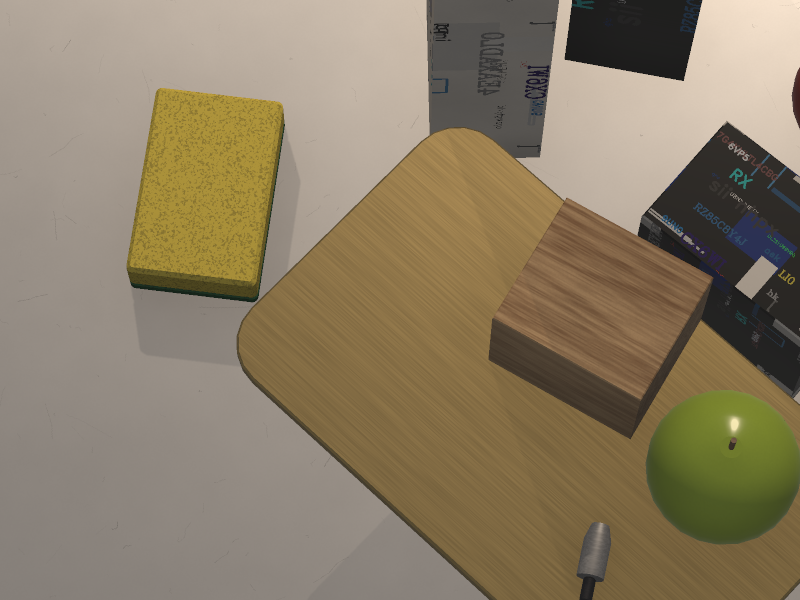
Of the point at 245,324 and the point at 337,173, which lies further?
the point at 337,173

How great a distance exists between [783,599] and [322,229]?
0.295 metres

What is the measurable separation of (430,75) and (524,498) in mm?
214

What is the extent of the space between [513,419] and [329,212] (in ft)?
0.563

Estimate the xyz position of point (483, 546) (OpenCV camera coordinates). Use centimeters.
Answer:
(3.6, 10.7, 124.5)

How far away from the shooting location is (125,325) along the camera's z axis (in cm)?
136.2

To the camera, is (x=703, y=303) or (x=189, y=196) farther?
(x=189, y=196)

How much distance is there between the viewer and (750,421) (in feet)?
3.947

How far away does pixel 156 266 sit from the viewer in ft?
4.412

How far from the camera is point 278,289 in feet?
4.214

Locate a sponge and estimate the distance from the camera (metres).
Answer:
(206,195), 1.357 metres

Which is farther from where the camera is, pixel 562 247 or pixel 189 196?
pixel 189 196

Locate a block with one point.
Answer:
(598, 317)

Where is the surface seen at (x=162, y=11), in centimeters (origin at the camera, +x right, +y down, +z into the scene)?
(-11.7, -14.2, 141.6)

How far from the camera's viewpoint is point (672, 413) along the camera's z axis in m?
1.220

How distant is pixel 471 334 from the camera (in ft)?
4.191

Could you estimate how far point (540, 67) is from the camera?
1.288m

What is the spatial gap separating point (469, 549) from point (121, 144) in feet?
0.942

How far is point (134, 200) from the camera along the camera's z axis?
138.3 centimetres
